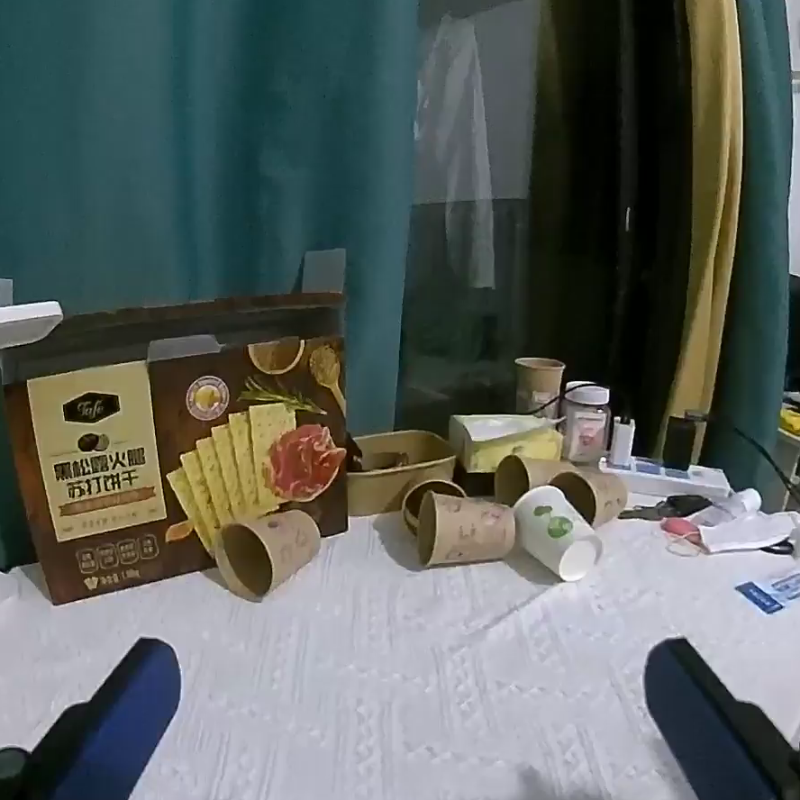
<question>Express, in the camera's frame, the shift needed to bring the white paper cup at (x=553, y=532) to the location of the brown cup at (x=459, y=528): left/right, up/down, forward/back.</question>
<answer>left: 3.5 inches, then up: 0.2 inches, then forward: 0.3 inches</answer>
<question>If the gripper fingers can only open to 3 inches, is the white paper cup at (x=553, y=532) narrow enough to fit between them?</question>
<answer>yes</answer>
